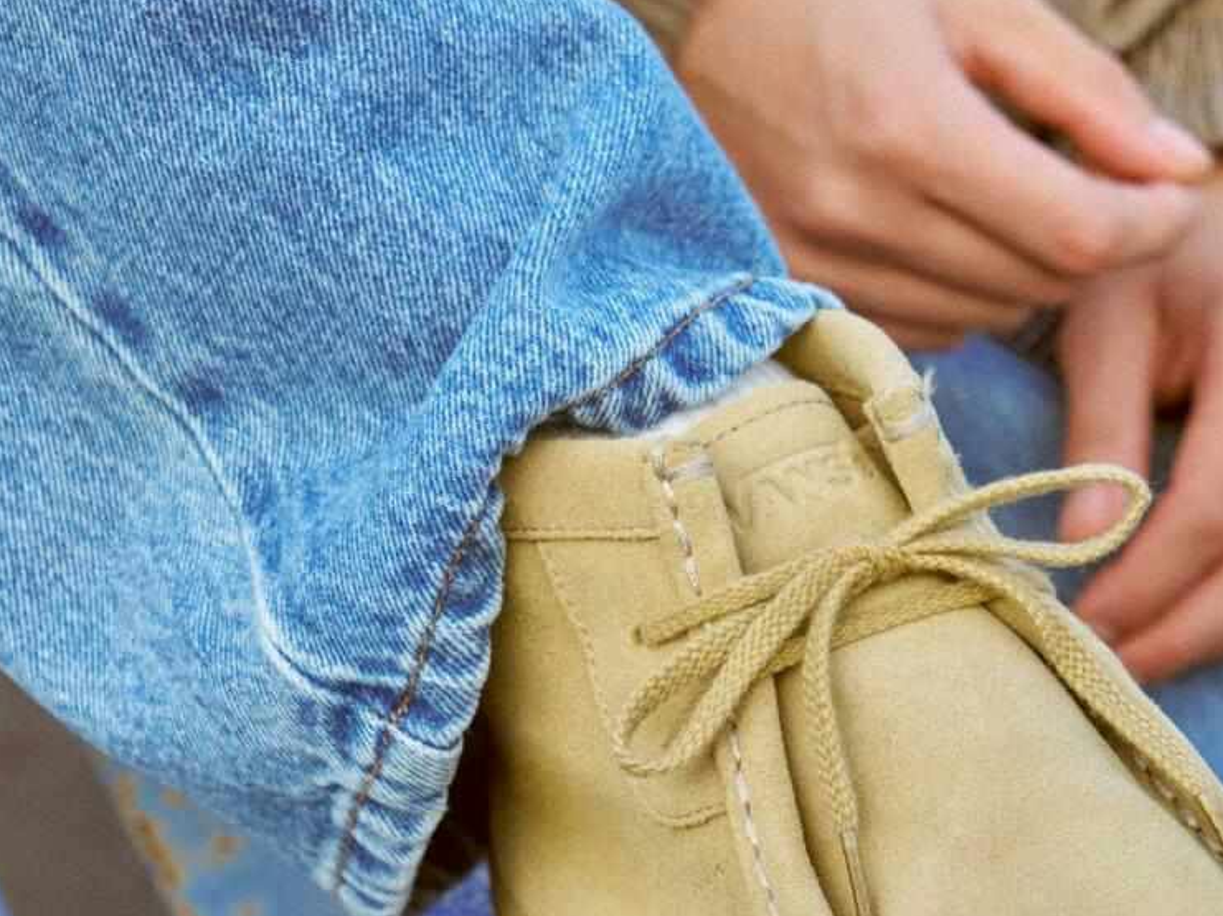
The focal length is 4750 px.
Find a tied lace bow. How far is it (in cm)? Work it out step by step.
Position in the image: (849, 611)
Opposite edges: (636, 636), (1166, 720)
Apparent size = sqrt((1166 - 636)^2 + (720 - 636)^2) = 537 px
True size ≈ 10.3 cm
Distance = focal length * true size / apparent size = 4750 * 10.3 / 537 = 91.1 cm
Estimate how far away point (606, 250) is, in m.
0.917
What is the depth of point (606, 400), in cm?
90.7
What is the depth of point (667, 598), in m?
0.907
